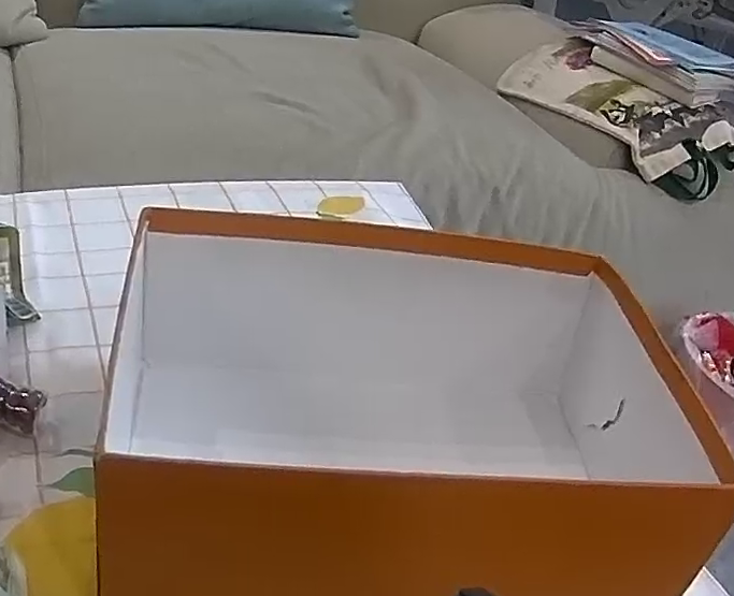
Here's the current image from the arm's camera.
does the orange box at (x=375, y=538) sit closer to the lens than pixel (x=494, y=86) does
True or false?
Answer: True
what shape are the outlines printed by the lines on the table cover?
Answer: The lines form a grid of squares or rectangles.
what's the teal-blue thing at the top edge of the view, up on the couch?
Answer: It looks like a cushion or pillow.
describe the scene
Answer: An open, empty box with orange outside and white inside sits on a table with a white grid-patterned cover. Behind it is a light grey-beige sofa with a blue cushion, and a printed fabric bag with a stack of books or papers sits at the right. A pink container is partly visible at the right edge.
